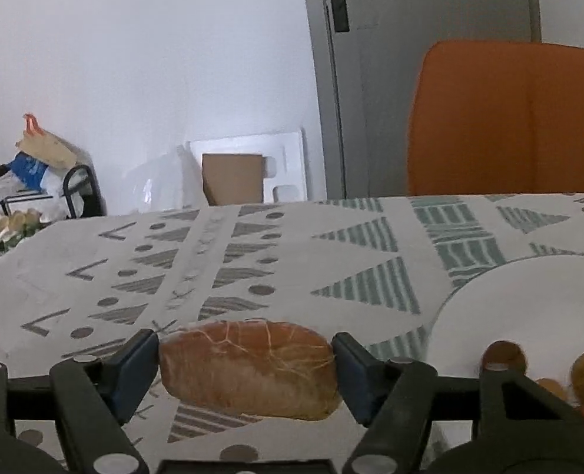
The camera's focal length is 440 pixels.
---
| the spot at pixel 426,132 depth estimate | 24 inches |
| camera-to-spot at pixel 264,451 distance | 8 inches |
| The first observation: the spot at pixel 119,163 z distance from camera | 71 inches |
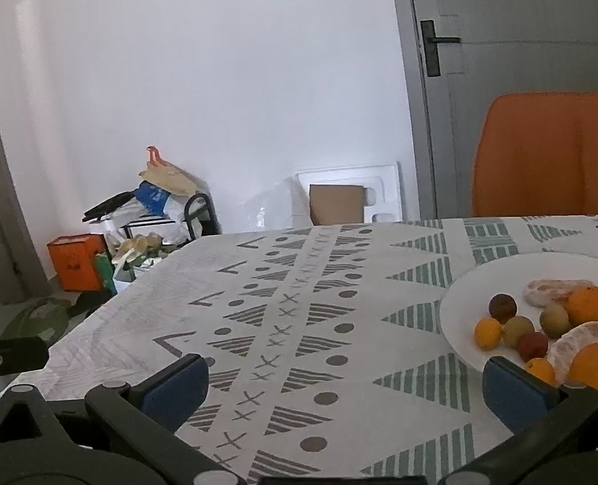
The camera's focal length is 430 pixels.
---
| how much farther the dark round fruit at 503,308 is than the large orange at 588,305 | 2 inches |
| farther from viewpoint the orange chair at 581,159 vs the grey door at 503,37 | the grey door |
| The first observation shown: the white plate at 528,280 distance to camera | 10 inches |
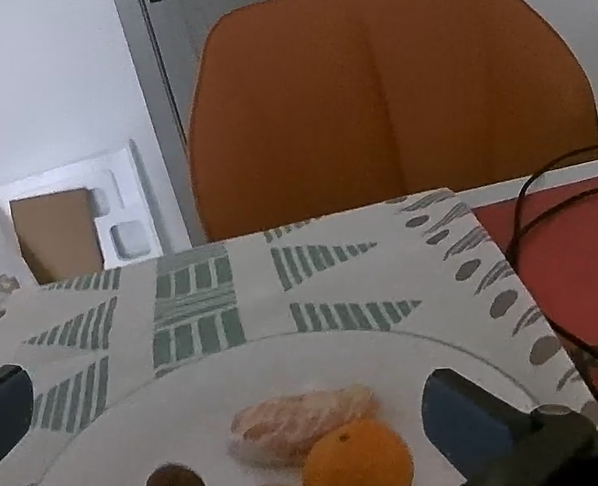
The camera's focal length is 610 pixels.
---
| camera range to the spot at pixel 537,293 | 14 inches |
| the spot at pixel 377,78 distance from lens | 28 inches |
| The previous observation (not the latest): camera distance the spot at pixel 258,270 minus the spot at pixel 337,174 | -52 inches |
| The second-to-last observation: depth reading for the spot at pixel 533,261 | 15 inches |
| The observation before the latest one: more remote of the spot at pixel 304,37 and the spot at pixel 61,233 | the spot at pixel 61,233 |
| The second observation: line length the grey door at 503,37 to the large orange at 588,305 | 61 inches |
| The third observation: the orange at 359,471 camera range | 8 inches |
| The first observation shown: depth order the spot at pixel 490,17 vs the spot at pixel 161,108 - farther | the spot at pixel 161,108 |
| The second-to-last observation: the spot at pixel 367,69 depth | 66 inches |
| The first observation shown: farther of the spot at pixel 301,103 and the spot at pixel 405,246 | the spot at pixel 301,103 |
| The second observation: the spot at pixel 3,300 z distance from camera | 102 inches |
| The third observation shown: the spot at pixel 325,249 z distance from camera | 17 inches |
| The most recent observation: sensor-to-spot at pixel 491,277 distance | 13 inches |
